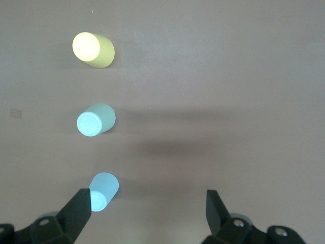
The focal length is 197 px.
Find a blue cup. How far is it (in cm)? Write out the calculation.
Position in the image: (103, 190)
Edge pixels: (90, 184), (111, 199)
Apparent size = √((111 − 90)² + (199 − 184)²) = 26 px
True size ≈ 6.6 cm
Distance = focal length × true size ÷ apparent size = 197 × 6.6 ÷ 26 = 50.0 cm
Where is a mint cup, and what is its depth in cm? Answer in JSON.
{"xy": [96, 119], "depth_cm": 42.3}
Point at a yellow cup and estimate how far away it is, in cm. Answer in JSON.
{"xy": [93, 49], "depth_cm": 38.8}
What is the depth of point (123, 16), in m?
0.456
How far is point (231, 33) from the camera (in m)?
0.460
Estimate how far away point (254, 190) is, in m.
0.548
